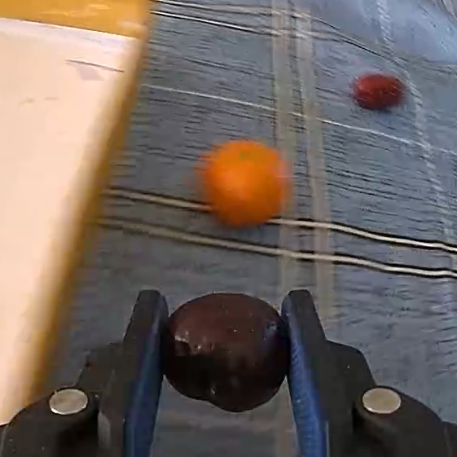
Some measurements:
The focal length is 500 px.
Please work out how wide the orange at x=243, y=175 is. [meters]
It measures about 0.034 meters.

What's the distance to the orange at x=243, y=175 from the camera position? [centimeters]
Maybe 18.6 centimeters.

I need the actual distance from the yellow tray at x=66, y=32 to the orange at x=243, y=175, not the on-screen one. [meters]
Approximately 0.136 meters.

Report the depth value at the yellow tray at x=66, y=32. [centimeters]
Roughly 25.2 centimeters.

